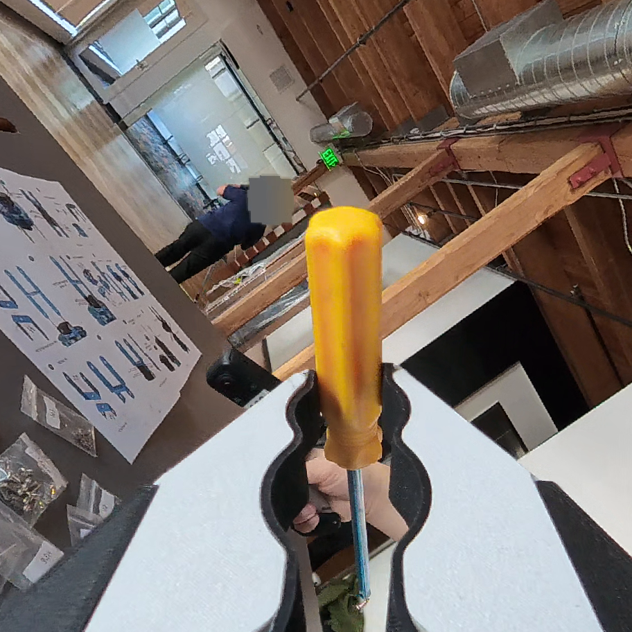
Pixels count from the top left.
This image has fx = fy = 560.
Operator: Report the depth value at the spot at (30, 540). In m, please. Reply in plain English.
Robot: 0.281 m.
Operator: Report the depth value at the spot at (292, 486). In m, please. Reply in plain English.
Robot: 0.101 m.
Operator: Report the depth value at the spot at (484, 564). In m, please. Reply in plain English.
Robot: 0.072 m.
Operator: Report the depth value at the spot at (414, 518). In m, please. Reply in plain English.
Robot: 0.094 m.
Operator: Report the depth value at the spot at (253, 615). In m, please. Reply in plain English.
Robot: 0.067 m.
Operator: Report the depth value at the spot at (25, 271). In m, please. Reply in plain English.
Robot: 0.509 m.
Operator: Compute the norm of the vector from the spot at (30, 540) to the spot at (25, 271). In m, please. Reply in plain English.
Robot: They're about 0.288 m apart.
